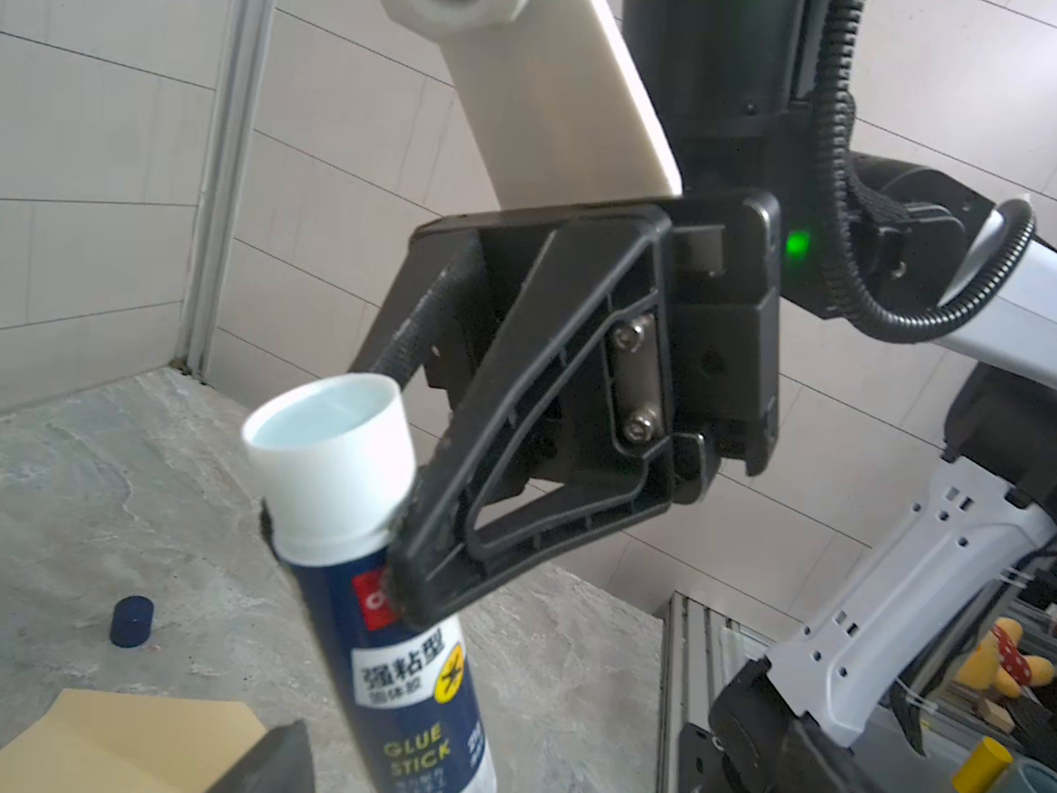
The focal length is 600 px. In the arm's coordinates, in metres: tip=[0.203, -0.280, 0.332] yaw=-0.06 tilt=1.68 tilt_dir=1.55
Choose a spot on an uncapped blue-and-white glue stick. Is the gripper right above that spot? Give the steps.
Uncapped blue-and-white glue stick: pixel (390, 637)
Spot straight below the gripper: below the image
Gap right in the image ≈ -0.027 m
Gap up in the image ≈ 0.009 m
Image right, in the arm's axes = (cos(yaw), sin(yaw)) = (cos(-0.06), sin(-0.06)) = (0.998, -0.060)
Image up, in the arm's axes = (-sin(yaw), cos(yaw)) = (0.060, 0.998)
Move = gap right × image right + gap up × image up = -0.027 × (0.998, -0.060) + 0.009 × (0.060, 0.998) = (-0.026, 0.011) m
Goal = tip + move = (0.203, -0.280) + (-0.026, 0.011) = (0.177, -0.269) m
Length of the move = √((-0.026)² + 0.011²) = 0.028 m
Lined up (within 0.02 m)? 0.028 ≥ 0.02, so no
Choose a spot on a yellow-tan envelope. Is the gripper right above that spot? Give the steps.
Yellow-tan envelope: pixel (80, 778)
Spot straight below the gripper: below the image
Gap right in the image ≈ -0.179 m
Gap up in the image ≈ 0.203 m
Image right, in the arm's axes = (cos(yaw), sin(yaw)) = (cos(-0.06), sin(-0.06)) = (0.998, -0.060)
Image up, in the arm's axes = (-sin(yaw), cos(yaw)) = (0.060, 0.998)
Move = gap right × image right + gap up × image up = -0.179 × (0.998, -0.060) + 0.203 × (0.060, 0.998) = (-0.166, 0.213) m
Goal = tip + move = (0.203, -0.280) + (-0.166, 0.213) = (0.037, -0.067) m
Length of the move = √((-0.166)² + 0.213²) = 0.270 m
Lined up (within 0.02 m)? 0.270 ≥ 0.02, so no
